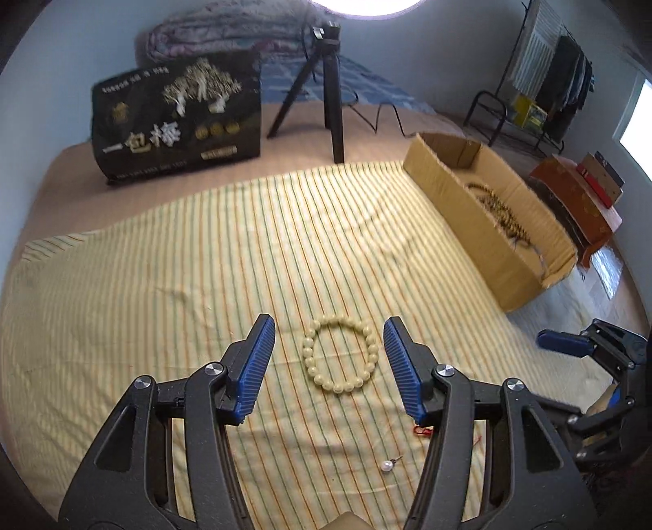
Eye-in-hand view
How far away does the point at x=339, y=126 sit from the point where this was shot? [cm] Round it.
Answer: about 31 cm
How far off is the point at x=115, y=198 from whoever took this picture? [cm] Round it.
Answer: about 23 cm
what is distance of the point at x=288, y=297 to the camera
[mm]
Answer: about 198 mm
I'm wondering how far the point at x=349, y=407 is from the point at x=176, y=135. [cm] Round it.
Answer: about 33 cm
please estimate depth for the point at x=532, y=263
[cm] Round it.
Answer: about 27 cm
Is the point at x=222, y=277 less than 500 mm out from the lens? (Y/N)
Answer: Y
